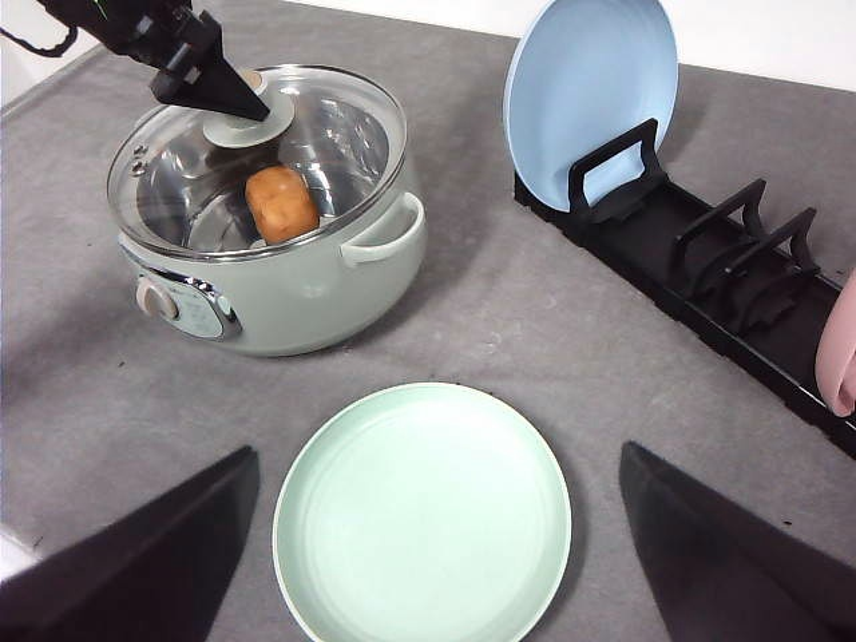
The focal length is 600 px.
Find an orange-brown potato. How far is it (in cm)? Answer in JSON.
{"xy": [280, 202], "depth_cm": 50.7}
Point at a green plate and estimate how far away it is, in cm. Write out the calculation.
Position in the image: (421, 514)
Edges: (274, 512), (570, 512)
Apparent size = 570 − 274 = 296 px
True size ≈ 20.1 cm
Distance from the camera = focal length × true size / apparent size = 600 × 20.1 / 296 = 40.7 cm
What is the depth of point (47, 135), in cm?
78.0
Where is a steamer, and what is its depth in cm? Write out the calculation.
Position in the image: (306, 288)
Edges: (121, 251), (408, 179)
Apparent size = √((408 − 121)² + (251 − 179)²) = 296 px
True size ≈ 22.4 cm
Distance from the camera = focal length × true size / apparent size = 600 × 22.4 / 296 = 45.4 cm
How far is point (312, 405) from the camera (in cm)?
49.7
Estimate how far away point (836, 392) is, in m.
0.379
